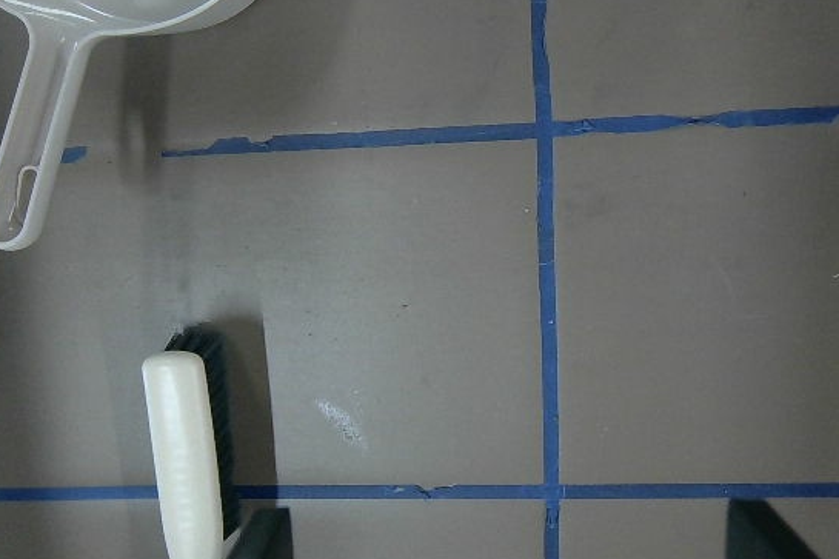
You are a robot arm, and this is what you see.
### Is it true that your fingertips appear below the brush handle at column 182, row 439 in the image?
yes

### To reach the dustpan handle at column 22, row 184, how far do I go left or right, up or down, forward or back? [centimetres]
left by 25.5 cm; up by 7.4 cm; forward by 25.2 cm

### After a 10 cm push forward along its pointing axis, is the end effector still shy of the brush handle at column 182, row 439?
yes

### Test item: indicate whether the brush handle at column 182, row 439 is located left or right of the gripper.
left

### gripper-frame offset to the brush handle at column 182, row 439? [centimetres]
left by 17.8 cm; down by 8.3 cm; forward by 27.3 cm

